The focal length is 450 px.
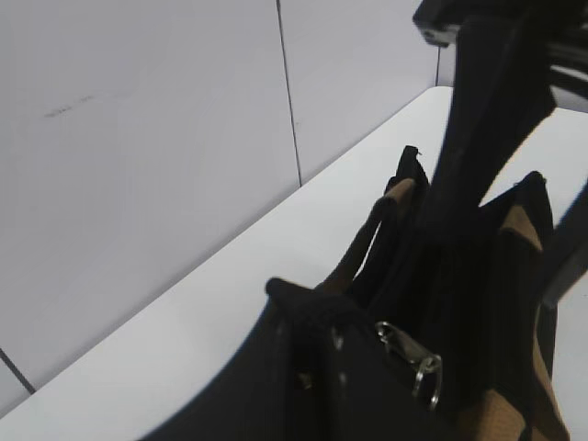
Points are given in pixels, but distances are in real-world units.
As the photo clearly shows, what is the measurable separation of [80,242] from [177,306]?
110 millimetres

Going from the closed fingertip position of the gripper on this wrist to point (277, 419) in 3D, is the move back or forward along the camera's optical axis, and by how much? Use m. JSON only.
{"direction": "back", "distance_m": 0.054}

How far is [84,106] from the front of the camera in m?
0.363

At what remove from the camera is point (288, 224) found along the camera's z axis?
0.522 metres

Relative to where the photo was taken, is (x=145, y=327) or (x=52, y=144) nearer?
(x=52, y=144)

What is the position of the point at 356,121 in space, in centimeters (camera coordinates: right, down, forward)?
(8.8, -12.6, 65.9)

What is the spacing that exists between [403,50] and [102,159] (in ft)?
1.595

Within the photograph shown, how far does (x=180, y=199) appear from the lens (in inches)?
18.39

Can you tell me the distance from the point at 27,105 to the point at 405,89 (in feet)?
1.823

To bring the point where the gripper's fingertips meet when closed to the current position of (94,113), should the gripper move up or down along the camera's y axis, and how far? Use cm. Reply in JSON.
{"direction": "up", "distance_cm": 10.9}

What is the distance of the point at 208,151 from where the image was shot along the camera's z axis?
1.554 ft

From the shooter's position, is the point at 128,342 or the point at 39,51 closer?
the point at 39,51

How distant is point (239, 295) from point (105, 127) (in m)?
0.199

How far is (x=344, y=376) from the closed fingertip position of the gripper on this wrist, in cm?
4.1

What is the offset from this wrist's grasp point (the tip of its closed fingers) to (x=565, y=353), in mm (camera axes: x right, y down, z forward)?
(200, 77, 222)

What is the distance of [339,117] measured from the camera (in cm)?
62.3

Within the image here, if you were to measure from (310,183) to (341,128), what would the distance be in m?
0.108

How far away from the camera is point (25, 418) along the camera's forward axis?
367 mm

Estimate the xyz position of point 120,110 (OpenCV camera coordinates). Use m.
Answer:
(-0.150, -0.083, 0.388)

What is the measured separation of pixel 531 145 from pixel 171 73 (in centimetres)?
44.9

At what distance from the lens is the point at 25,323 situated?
1.274 feet

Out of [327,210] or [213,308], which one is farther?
[327,210]

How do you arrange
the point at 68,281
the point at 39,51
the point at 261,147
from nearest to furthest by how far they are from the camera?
the point at 39,51
the point at 68,281
the point at 261,147

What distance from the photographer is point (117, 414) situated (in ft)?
1.185

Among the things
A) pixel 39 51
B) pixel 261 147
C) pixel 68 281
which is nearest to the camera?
pixel 39 51

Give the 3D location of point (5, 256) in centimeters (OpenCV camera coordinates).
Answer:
(-22.9, 3.9, 35.8)

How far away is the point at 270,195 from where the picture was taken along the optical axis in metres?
0.569
